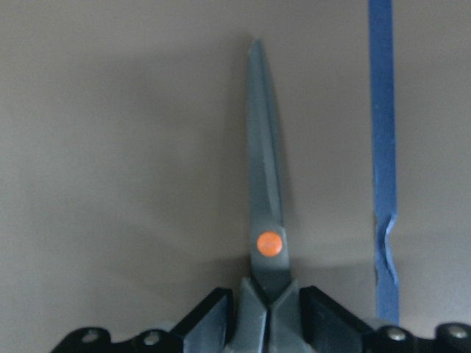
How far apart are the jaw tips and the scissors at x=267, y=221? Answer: Approximately 4.5 cm.
